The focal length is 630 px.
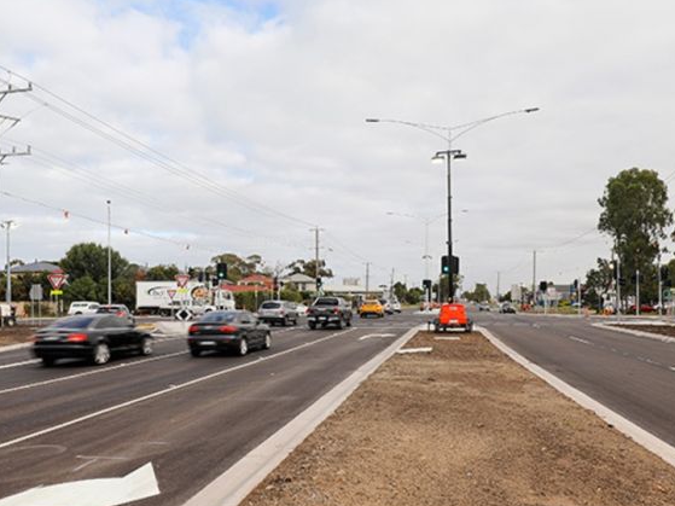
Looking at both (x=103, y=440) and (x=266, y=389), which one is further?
(x=266, y=389)

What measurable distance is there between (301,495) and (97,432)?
457 cm

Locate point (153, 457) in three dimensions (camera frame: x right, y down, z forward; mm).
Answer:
(-2152, 2420, 7359)

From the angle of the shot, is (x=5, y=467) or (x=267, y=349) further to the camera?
(x=267, y=349)

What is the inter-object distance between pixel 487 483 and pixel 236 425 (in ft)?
14.7

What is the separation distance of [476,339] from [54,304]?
6533 centimetres

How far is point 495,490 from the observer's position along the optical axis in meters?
5.56

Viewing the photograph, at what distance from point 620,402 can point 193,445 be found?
26.2ft

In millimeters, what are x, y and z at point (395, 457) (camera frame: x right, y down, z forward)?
(643, 2263, 6789)

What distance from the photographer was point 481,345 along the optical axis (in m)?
24.0

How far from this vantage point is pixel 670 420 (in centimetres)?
971

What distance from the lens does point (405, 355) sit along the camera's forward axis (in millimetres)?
19742

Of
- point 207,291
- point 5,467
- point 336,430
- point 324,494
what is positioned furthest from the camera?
point 207,291

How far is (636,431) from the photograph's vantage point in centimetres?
857

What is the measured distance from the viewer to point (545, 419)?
9039 millimetres

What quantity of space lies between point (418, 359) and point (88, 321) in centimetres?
991

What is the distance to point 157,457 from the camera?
7.36 m

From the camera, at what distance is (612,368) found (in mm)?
17454

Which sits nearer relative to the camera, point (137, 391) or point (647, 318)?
point (137, 391)

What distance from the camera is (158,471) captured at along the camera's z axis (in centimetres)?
671

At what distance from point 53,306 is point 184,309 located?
114ft

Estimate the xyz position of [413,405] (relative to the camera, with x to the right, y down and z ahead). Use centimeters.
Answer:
(126, 254, 1024)

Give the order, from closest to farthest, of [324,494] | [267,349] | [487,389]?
[324,494]
[487,389]
[267,349]
